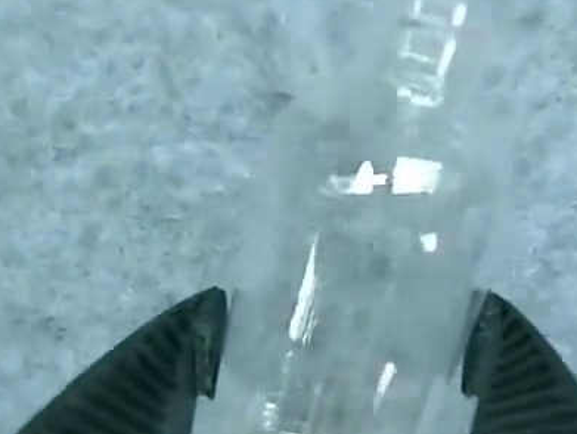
[INFO] depth reading for the spot at pixel [3, 50]: 5.2 inches
[INFO] estimated depth of the spot at pixel [241, 257]: 5.8 inches
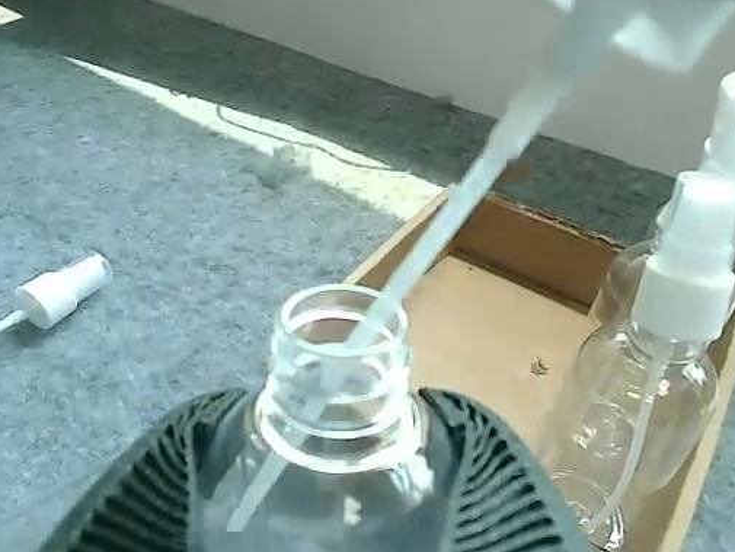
[INFO] depth reading for the spot at pixel [412, 504]: 3.9 inches
[INFO] estimated depth of the spot at pixel [304, 86]: 20.4 inches
